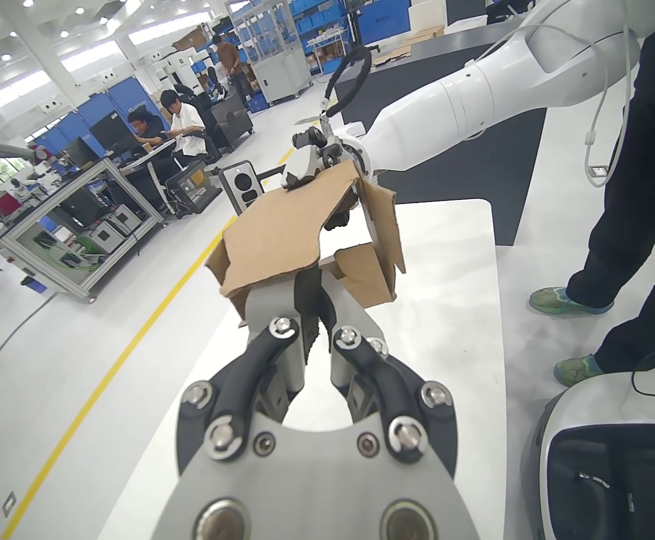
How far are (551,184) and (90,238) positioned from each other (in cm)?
375.4

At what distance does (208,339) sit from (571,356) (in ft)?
5.835

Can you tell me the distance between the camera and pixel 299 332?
0.087 meters

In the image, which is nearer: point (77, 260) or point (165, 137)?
point (77, 260)

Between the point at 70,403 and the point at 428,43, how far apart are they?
2891 millimetres

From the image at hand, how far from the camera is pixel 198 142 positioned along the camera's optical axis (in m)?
2.876

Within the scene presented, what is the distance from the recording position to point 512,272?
3.814 ft

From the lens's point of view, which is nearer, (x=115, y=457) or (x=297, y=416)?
(x=297, y=416)

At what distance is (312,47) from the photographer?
4.544 metres

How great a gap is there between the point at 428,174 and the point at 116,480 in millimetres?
2134

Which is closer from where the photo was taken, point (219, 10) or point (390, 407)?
point (390, 407)

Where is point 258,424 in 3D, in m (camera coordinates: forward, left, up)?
(0.062, 0.016, -0.039)

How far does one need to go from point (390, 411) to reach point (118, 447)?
6.027ft

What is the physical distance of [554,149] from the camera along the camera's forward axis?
1601 millimetres

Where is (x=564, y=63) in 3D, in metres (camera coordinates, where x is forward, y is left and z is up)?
(0.234, -0.273, 0.234)

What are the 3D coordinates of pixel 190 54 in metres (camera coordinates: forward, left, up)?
(3.375, 1.905, 3.216)

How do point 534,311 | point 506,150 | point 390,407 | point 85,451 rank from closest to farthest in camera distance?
1. point 390,407
2. point 506,150
3. point 534,311
4. point 85,451

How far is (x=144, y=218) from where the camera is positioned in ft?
9.049

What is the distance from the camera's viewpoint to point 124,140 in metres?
2.318

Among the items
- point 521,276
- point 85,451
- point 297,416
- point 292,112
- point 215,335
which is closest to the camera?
point 297,416

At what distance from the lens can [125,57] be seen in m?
4.768

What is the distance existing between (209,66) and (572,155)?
503.6 centimetres

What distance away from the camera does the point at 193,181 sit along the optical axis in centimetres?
271.5
